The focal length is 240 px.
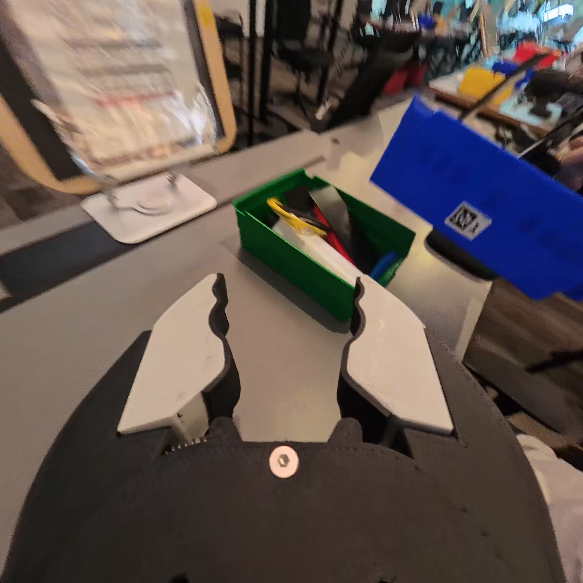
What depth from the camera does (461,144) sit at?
0.28 m

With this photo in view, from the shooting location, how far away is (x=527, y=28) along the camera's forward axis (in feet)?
12.07

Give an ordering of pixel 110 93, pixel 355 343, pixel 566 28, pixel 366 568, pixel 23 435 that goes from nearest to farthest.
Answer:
1. pixel 366 568
2. pixel 355 343
3. pixel 23 435
4. pixel 110 93
5. pixel 566 28

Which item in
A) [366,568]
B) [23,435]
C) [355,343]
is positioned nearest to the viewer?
[366,568]

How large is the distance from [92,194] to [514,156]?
207.2cm

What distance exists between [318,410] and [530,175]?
375 millimetres

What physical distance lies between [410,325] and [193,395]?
0.251 ft

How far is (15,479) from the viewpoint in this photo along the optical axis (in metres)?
0.26

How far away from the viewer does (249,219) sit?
0.42m

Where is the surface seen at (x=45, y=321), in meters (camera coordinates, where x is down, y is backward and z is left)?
(0.044, -0.354, 0.355)

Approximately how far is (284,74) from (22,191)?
370.1cm

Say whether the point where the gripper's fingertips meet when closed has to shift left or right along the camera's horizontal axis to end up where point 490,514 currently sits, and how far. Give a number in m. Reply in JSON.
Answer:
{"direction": "right", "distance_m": 0.039}

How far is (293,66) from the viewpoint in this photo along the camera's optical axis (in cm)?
239.8

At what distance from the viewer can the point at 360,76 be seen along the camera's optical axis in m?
1.00

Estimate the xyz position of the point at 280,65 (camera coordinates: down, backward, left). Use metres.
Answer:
(-3.556, -3.848, 0.170)

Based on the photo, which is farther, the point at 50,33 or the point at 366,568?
the point at 50,33

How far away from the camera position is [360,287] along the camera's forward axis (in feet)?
0.37

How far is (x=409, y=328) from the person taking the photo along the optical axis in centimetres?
9.0

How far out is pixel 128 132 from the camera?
0.36m

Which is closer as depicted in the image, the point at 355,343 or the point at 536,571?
the point at 536,571

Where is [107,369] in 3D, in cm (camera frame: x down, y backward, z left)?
(10.5, -33.1, 25.0)

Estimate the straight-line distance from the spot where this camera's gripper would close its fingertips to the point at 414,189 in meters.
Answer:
0.28

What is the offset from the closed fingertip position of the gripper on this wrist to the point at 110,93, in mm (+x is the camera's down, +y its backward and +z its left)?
(-263, -191, 247)

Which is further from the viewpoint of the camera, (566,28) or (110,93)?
(566,28)

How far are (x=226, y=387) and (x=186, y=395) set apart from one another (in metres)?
0.01

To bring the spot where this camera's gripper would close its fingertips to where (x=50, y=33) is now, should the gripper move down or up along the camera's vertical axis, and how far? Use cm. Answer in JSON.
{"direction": "up", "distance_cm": 28.6}
